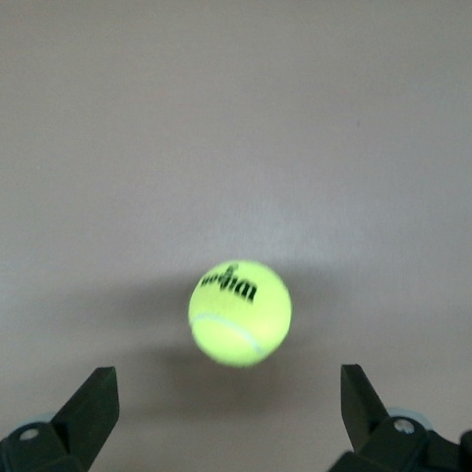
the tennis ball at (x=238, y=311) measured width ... 0.072 metres
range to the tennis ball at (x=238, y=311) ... 0.240 metres
